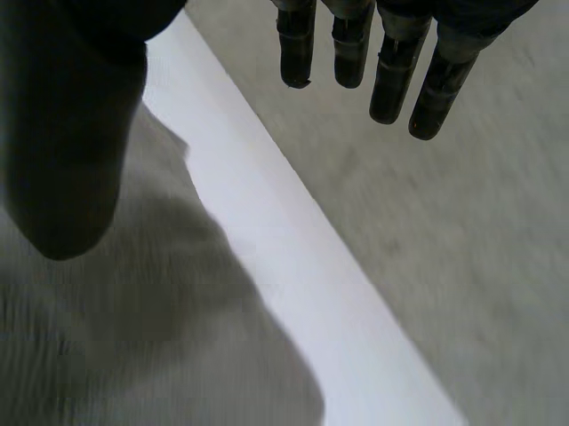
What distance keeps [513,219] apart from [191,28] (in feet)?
2.43

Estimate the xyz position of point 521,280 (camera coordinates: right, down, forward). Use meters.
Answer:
(0.387, 0.113, 0.559)

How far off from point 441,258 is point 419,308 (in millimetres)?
98

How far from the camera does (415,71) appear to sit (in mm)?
626

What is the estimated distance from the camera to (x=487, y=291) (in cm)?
57.9

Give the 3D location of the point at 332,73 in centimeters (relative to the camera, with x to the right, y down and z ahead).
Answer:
(10.0, -27.1, 69.1)

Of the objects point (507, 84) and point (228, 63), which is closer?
point (507, 84)

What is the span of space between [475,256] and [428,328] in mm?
153

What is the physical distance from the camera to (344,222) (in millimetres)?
683

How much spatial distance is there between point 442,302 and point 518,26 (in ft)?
1.55

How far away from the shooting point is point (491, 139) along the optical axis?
57.5cm

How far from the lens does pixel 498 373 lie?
57.3cm

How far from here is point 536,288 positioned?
0.55 m

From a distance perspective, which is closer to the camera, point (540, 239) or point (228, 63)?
point (540, 239)

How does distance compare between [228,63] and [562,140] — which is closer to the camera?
[562,140]

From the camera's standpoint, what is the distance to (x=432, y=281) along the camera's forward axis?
2.020 feet

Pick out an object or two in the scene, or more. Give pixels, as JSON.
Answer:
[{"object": "towel", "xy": [133, 338]}]

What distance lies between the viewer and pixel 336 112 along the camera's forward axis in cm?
68.9
